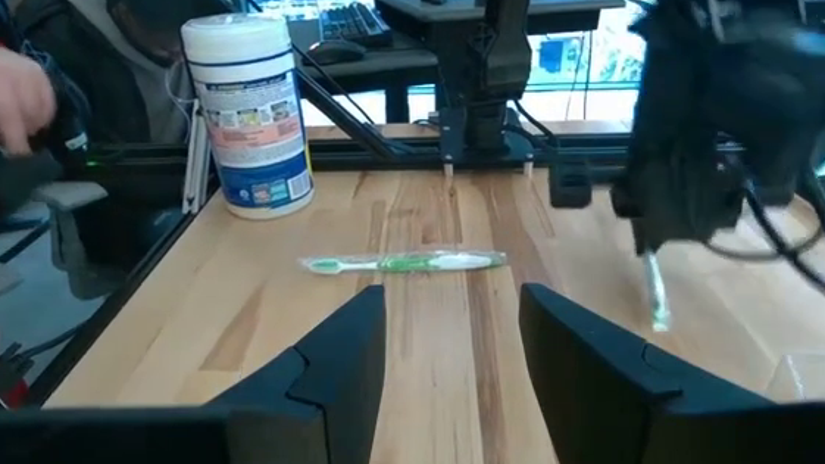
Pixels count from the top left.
- if the hand moves 20 centimeters straight ahead, does it still fall short of the toothbrush @ (424, 262)
(Y/N)
- Y
